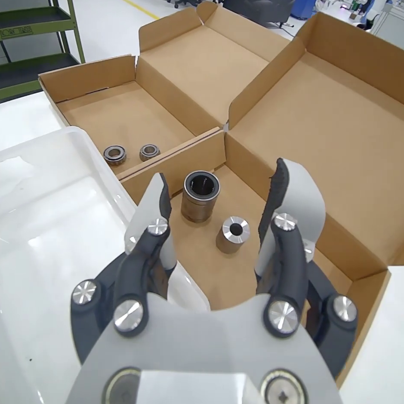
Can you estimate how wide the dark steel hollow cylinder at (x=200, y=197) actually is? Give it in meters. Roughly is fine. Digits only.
0.05
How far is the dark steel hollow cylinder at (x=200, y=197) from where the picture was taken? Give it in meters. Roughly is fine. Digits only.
0.27
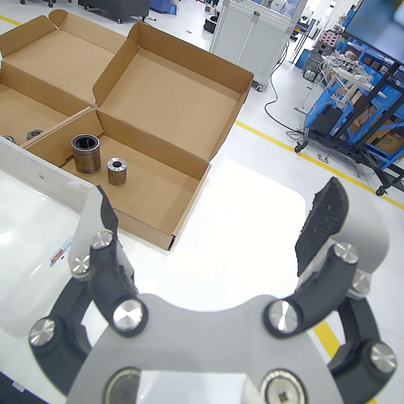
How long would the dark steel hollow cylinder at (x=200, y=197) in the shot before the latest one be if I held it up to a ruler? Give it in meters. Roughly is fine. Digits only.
0.08
